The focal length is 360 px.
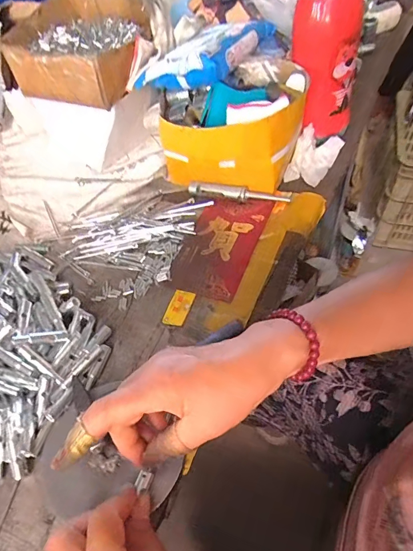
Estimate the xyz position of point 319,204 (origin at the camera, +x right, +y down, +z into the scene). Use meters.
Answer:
(0.143, -0.084, 0.481)

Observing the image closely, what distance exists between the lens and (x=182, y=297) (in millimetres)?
409

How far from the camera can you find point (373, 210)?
108.6cm

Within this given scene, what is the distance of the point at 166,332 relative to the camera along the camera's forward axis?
1.249 ft

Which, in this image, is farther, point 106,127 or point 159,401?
point 106,127

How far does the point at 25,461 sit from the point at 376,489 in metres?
0.336

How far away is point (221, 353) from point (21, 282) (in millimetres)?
278

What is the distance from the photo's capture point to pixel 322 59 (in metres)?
0.477

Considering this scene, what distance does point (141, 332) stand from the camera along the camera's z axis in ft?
1.268

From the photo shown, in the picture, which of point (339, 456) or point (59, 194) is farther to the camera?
point (59, 194)

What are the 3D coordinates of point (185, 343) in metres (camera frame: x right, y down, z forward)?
(-0.022, 0.073, 0.365)

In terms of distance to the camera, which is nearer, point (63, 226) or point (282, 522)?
point (63, 226)

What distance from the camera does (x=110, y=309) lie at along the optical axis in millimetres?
412

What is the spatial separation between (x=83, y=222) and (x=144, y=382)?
33.5cm

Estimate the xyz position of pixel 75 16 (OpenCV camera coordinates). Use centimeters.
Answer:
(-19.8, -37.8, 61.8)

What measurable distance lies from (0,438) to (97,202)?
33.6 centimetres

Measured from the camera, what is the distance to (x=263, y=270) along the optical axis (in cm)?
41.7

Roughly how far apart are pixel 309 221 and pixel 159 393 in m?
0.306

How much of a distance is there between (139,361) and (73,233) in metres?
0.226

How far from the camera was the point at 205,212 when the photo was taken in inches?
19.54

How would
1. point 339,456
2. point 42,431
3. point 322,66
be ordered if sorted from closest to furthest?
point 42,431
point 339,456
point 322,66

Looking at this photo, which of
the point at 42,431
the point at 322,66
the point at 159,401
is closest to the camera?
the point at 159,401

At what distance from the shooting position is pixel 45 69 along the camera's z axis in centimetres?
49.8
